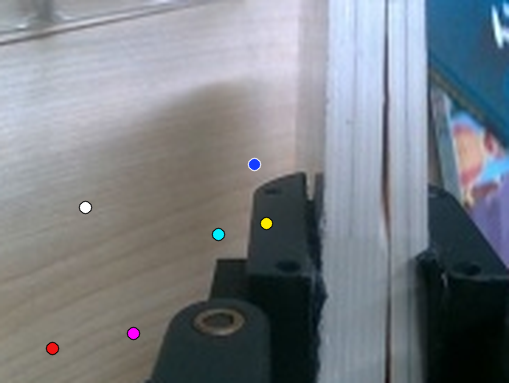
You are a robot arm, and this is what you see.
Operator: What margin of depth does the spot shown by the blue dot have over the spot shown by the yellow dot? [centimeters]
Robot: 15
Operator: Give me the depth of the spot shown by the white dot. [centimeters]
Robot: 22
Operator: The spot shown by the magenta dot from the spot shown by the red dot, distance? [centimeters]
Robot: 3
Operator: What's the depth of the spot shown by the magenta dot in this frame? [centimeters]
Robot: 22
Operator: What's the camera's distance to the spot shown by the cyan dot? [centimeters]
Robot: 23
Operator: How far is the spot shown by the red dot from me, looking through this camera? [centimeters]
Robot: 21
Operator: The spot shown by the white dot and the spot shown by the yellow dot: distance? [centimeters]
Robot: 14
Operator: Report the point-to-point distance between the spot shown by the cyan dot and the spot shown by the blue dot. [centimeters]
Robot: 3
